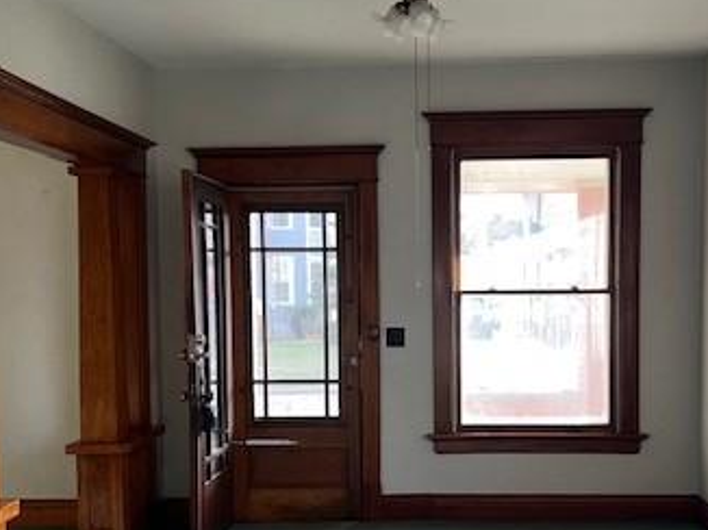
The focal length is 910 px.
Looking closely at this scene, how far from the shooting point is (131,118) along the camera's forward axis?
528 centimetres

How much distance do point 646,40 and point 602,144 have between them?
674 millimetres

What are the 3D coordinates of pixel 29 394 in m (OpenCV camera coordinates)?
(-1.99, 0.80, 5.70)

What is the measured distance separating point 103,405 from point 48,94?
1.63 metres

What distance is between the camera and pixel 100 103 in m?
4.82

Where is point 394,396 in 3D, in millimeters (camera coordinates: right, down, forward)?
(251, 815, 5575)

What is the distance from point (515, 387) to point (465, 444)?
0.47m

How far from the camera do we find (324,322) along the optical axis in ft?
18.6

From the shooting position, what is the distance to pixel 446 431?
217 inches

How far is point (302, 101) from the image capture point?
5651 mm

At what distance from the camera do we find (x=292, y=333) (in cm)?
570

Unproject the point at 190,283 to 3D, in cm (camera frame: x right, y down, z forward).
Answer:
(-86, 10, 489)

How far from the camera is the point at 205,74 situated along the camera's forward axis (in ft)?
18.7

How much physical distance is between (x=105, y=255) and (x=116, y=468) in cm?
111

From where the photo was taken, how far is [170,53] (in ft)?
17.4

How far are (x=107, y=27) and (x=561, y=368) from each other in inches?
126

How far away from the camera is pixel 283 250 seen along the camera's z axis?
5721 mm

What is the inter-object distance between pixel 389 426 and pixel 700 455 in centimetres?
190
